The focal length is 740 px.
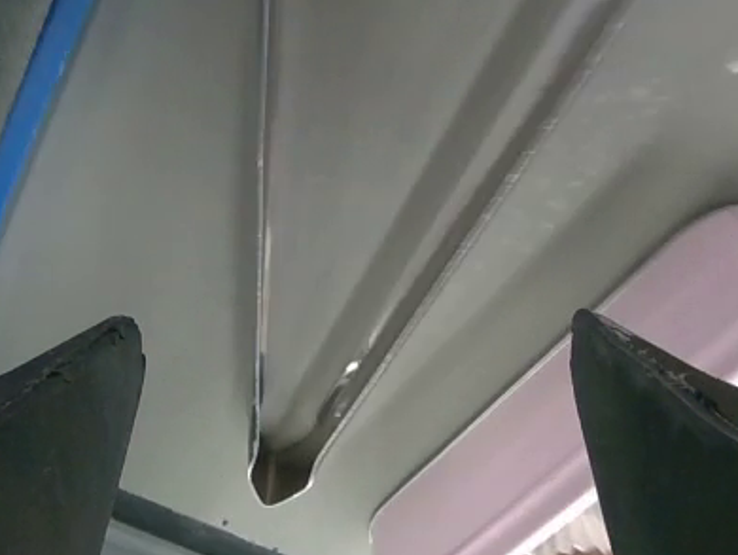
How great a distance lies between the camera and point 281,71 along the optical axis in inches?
7.60

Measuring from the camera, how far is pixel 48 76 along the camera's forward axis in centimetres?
17.6

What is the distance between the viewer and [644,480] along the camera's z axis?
0.114 metres

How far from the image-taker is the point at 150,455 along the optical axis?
0.260 m

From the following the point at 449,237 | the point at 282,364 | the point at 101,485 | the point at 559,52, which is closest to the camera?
the point at 101,485

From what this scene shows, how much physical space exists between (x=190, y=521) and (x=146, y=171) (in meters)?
0.140

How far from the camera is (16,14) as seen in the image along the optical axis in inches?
6.66

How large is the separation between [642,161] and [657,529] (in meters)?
0.124

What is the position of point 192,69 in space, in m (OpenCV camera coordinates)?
(-0.047, -0.055, 0.193)

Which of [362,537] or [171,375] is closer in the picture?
[171,375]

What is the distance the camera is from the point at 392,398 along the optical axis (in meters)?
0.248

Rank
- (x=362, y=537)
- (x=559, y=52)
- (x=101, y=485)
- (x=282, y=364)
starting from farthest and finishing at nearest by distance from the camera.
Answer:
(x=362, y=537), (x=282, y=364), (x=559, y=52), (x=101, y=485)

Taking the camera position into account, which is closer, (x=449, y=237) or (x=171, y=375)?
(x=449, y=237)

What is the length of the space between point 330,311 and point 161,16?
0.099 metres

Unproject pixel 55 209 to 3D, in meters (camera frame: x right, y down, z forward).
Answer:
(-0.092, -0.020, 0.212)

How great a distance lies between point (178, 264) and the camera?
0.728 ft

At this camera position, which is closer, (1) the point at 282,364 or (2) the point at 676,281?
(2) the point at 676,281

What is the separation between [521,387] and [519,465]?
30mm

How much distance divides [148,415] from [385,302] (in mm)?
91

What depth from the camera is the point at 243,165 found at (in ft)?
0.677

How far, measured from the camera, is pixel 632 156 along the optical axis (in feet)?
0.677

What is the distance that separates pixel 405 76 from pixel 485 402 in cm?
11.2

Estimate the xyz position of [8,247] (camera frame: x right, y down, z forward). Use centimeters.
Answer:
(-10.9, -0.9, 21.9)
